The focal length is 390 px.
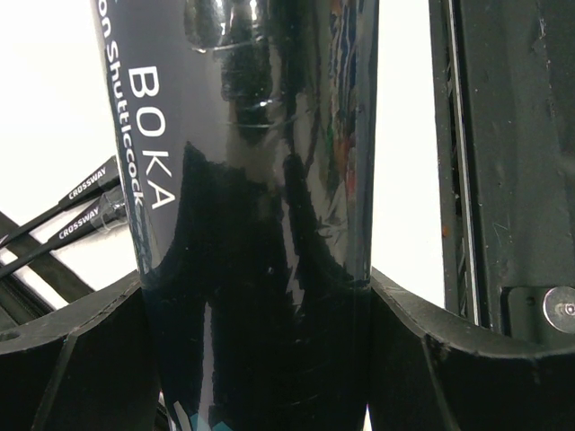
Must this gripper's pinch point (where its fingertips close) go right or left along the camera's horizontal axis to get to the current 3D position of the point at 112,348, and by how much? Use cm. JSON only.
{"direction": "left", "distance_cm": 3.0}

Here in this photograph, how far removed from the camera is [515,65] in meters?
0.31

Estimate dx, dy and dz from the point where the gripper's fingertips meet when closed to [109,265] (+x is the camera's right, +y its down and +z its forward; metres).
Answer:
(-0.118, 0.017, 0.123)

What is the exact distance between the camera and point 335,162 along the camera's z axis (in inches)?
3.09

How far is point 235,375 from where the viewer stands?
0.09 m

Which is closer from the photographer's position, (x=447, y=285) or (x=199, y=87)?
(x=199, y=87)

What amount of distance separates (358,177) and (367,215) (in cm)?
1.3

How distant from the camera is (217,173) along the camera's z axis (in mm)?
74

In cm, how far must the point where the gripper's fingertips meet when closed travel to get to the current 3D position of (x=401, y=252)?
15.4

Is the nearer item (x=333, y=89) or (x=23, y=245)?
(x=333, y=89)

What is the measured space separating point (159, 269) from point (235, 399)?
1.37 inches

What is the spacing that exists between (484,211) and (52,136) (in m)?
0.33

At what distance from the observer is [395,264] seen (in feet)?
0.89

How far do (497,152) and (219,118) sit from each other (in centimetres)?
28.0

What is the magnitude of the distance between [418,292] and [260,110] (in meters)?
0.23

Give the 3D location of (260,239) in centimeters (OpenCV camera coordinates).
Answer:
(-0.5, 0.5, 7.7)

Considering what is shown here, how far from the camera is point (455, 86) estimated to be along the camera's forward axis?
308mm

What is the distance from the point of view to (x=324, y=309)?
8.6 cm

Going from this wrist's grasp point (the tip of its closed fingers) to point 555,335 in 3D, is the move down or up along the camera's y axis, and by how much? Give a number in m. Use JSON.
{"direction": "down", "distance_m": 0.060}

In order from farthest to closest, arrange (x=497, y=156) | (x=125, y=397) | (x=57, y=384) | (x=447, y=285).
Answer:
1. (x=497, y=156)
2. (x=447, y=285)
3. (x=125, y=397)
4. (x=57, y=384)

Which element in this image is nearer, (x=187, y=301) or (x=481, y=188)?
(x=187, y=301)

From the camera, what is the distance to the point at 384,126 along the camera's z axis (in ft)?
0.98

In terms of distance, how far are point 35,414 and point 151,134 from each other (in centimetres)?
5.2

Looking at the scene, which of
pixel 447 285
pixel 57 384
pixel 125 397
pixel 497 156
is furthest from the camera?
pixel 497 156

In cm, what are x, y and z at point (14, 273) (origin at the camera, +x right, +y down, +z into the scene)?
(-19.4, 4.1, 26.8)

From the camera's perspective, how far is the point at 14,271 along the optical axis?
0.878ft

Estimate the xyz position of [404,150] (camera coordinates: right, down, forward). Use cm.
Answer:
(8.7, -4.9, 29.3)
